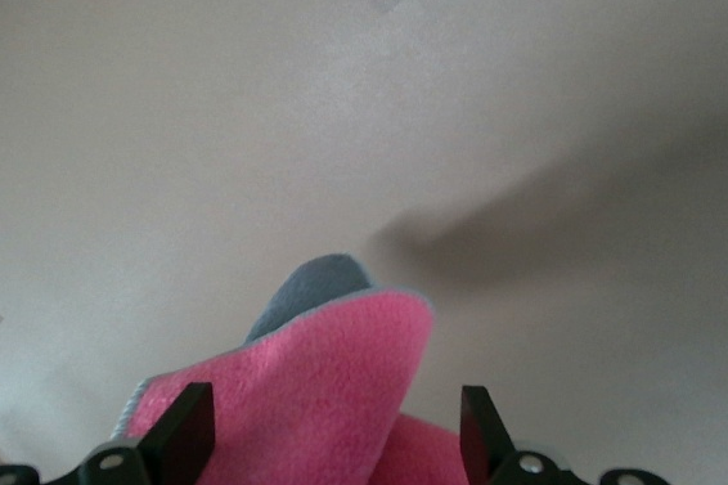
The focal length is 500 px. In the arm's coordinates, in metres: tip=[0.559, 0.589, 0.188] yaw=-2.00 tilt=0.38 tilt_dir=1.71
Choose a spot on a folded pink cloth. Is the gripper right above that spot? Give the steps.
Folded pink cloth: pixel (308, 412)
Spot straight below the gripper: (340, 401)
Offset right in the picture ~ -0.003 m
Offset up in the picture ~ 0.009 m (as if seen from straight overhead; perspective puts the point's pixel below the landing spot)
Picture right, in the arm's axes = (cos(yaw), sin(yaw)) = (cos(-2.00), sin(-2.00)) = (-0.416, -0.909)
Picture up, in the arm's axes = (-sin(yaw), cos(yaw)) = (0.909, -0.416)
Move = offset right * picture right + offset up * picture up = -0.003 * (-0.416, -0.909) + 0.009 * (0.909, -0.416) = (0.009, -0.001) m
Goal = tip + move = (0.559, 0.589) + (0.009, -0.001) = (0.568, 0.588) m
Distance to move = sqrt(0.009**2 + (-0.001)**2) = 0.009 m
Lined up (within 0.02 m)? 0.009 < 0.02, so yes
